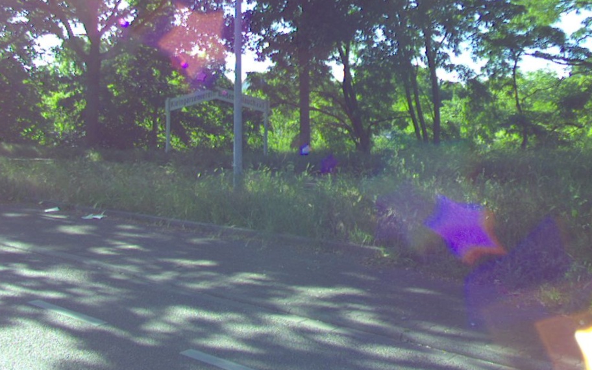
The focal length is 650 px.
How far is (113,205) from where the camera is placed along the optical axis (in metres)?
10.5

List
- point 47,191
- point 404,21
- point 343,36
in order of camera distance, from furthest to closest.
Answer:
point 404,21, point 343,36, point 47,191

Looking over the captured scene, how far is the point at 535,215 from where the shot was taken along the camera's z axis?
22.6 feet

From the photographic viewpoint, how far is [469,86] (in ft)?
65.5

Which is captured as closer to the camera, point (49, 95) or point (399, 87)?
point (399, 87)

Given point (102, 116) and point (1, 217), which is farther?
point (102, 116)

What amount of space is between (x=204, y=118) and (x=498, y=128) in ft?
41.4

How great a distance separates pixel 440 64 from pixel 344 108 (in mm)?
5638

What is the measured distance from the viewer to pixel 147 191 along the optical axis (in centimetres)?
1110

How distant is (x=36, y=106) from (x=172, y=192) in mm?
22231

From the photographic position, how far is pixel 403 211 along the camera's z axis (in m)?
8.16

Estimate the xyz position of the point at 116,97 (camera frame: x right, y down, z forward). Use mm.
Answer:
(-7711, -3648, 27096)

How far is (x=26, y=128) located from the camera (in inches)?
1207

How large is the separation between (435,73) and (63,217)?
1464 cm

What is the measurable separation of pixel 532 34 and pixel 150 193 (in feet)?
50.4

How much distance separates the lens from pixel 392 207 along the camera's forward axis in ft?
27.4

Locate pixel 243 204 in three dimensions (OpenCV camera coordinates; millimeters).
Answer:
(-742, 249, 9011)

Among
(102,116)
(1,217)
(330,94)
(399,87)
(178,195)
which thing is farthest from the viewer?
(330,94)

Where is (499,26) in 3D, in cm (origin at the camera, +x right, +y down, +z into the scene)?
(674, -513, 2166)

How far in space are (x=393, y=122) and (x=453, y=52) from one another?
348 cm

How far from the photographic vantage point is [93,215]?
10.3 m

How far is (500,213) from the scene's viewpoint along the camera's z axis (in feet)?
23.7

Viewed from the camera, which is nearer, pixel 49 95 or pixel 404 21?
pixel 404 21
